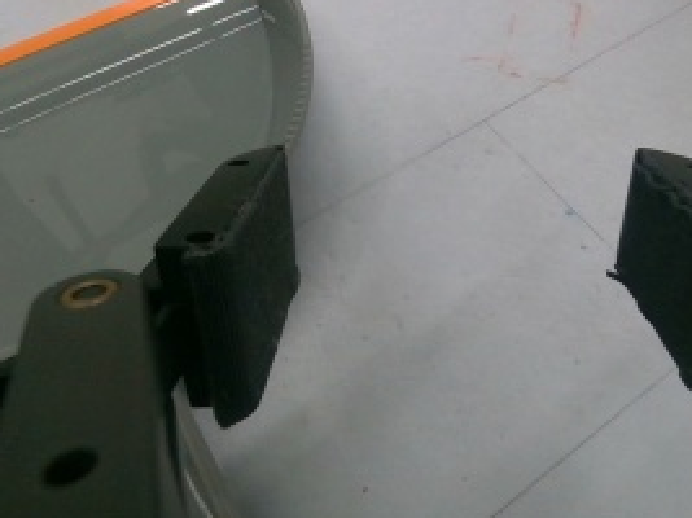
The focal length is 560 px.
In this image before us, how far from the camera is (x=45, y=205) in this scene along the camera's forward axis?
18.4 cm

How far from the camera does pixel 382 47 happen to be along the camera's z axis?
0.655 feet

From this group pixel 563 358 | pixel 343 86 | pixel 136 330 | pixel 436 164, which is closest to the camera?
pixel 136 330

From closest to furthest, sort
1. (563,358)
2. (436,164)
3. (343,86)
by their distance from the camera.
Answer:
(563,358)
(436,164)
(343,86)

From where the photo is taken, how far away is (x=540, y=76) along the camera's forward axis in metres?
0.183

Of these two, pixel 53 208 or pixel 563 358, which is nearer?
pixel 563 358

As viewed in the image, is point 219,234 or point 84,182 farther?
point 84,182

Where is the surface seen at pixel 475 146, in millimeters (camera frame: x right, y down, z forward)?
(41, -36, 173)

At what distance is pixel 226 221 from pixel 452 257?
8.6 centimetres

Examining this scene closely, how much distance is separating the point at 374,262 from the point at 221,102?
81 mm

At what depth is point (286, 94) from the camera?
184 millimetres

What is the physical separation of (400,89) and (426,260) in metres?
0.067

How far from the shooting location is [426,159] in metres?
0.173

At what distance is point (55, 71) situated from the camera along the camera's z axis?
0.211 metres

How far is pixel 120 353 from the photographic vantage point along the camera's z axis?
0.068m

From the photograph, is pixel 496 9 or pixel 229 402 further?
pixel 496 9

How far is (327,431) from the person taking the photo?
0.138 m

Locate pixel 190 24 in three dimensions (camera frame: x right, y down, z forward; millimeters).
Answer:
(-56, -86, 212)

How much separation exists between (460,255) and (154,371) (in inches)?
4.14

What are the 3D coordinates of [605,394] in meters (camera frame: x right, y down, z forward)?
(0.063, 0.033, 0.131)

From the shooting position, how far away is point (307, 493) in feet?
0.434

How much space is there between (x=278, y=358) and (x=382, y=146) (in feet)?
0.242

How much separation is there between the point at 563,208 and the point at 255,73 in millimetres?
114
